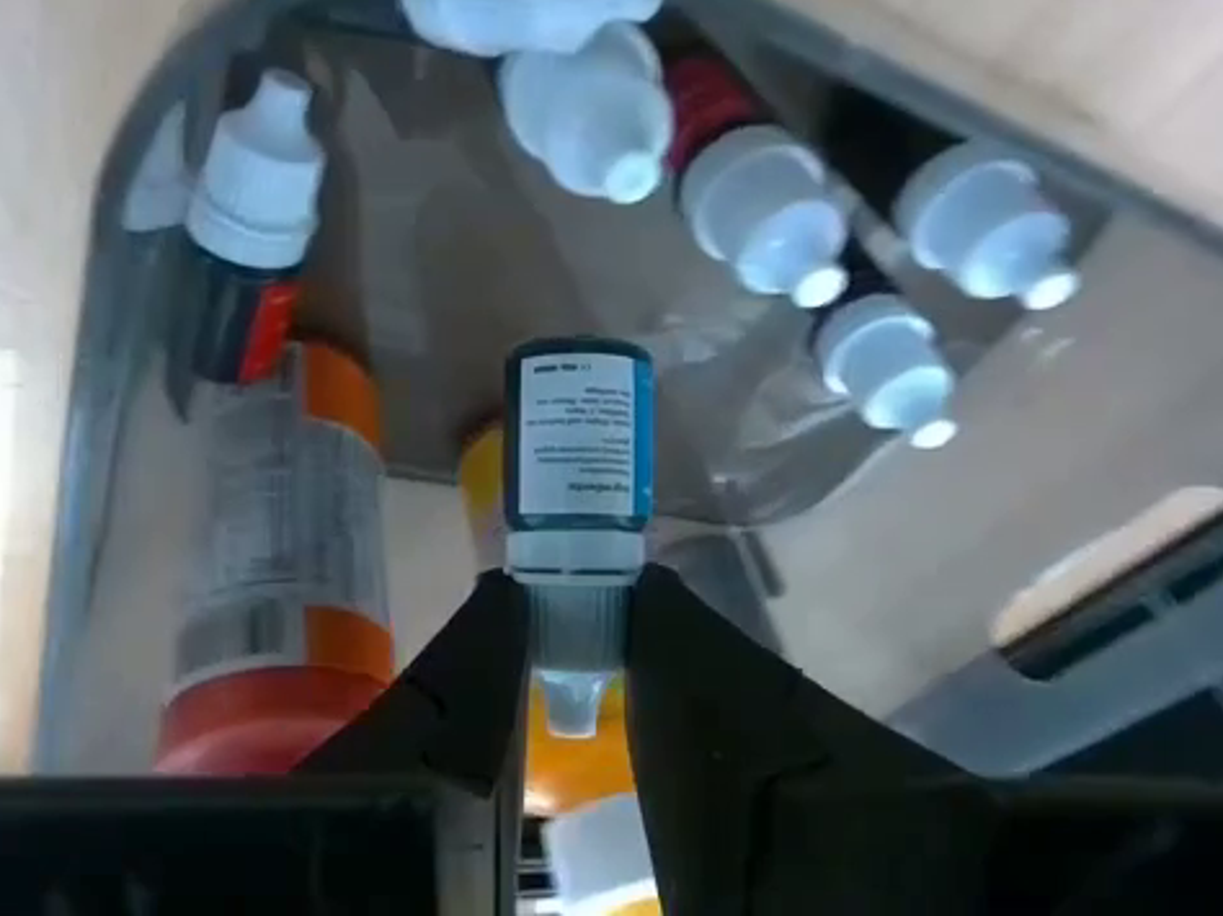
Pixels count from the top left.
### Which half of the frame is the worse place to drop a tool that must not touch the white cap at (x=254, y=218), right or left?
[A] right
[B] left
[B] left

### If your eyes travel up the frame, which of the white cap at (x=254, y=218) or the orange bottle at (x=282, y=636) is the final one they meet?
[A] the orange bottle
[B] the white cap
[B] the white cap

